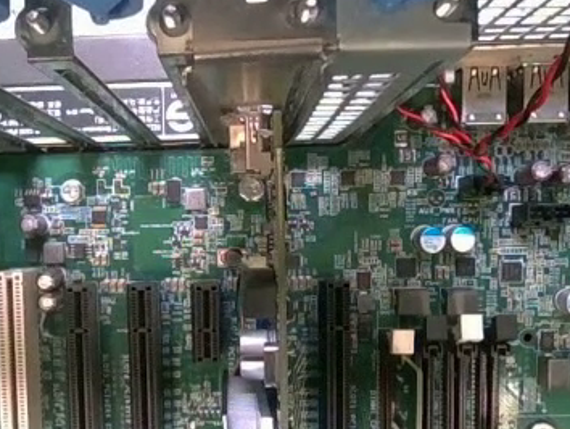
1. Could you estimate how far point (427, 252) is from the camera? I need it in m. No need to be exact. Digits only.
0.20
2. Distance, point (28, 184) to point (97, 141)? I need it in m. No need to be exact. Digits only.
0.03
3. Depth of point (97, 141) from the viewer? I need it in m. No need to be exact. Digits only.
0.19
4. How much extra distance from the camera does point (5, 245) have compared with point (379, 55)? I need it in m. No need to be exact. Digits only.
0.10
